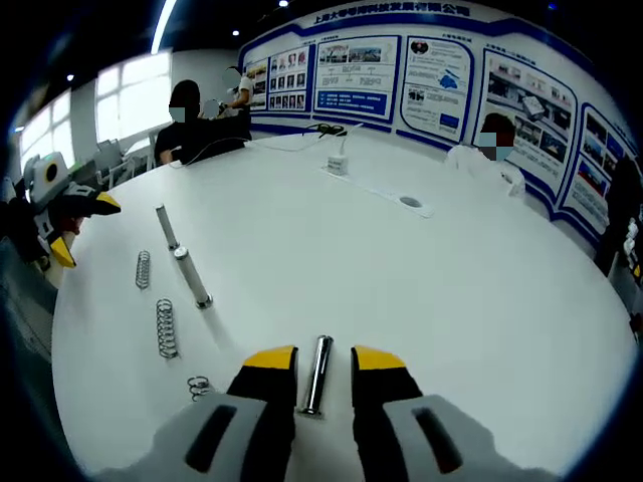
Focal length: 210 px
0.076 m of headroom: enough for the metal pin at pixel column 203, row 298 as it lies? Yes
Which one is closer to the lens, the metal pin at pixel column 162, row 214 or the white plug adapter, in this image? Comparing how far the metal pin at pixel column 162, row 214 and the white plug adapter are from the camera, the nearer is the metal pin.
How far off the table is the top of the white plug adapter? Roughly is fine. Measured up from the table, the highest point of the white plug adapter is at 0.04 m.
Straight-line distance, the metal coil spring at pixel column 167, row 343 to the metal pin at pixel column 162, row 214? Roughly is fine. The vector from the metal coil spring at pixel column 167, row 343 to the metal pin at pixel column 162, row 214 has a length of 0.14 m.
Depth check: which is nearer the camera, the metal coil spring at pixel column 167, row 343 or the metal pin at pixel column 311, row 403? Of the two, the metal coil spring at pixel column 167, row 343 and the metal pin at pixel column 311, row 403, the one nearest the camera is the metal pin.
